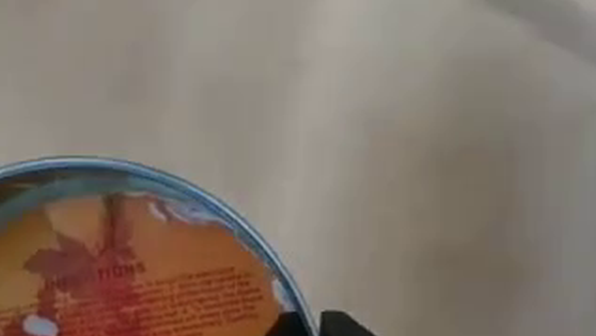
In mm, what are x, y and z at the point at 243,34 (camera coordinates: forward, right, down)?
(361, -32, -76)

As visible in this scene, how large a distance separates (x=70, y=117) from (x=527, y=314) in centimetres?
29.2

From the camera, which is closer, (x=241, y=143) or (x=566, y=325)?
(x=241, y=143)

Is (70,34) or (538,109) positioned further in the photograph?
(538,109)

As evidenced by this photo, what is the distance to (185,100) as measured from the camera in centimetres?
33.0

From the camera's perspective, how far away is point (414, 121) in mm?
394

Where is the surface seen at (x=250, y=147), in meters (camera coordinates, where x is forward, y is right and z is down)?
(0.338, -0.026, -0.011)

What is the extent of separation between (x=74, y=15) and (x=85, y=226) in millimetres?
230

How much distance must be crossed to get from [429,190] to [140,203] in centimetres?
28.0

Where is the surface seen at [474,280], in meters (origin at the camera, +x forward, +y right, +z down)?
(0.373, 0.106, 0.069)

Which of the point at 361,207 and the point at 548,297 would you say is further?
the point at 548,297

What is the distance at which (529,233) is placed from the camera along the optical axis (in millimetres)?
404

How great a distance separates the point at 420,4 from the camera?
1.413 feet

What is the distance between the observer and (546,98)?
1.490ft

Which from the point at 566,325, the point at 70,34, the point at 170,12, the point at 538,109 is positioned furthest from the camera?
the point at 538,109

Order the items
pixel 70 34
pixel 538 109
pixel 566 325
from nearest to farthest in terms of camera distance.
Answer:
pixel 70 34 < pixel 566 325 < pixel 538 109

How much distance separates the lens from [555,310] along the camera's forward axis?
392 mm

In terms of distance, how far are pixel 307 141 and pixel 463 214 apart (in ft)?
0.364

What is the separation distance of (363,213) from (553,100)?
7.50 inches

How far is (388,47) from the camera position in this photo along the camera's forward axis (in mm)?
405

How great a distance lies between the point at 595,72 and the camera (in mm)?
487

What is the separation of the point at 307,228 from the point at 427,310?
86mm

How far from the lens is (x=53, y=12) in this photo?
315 mm
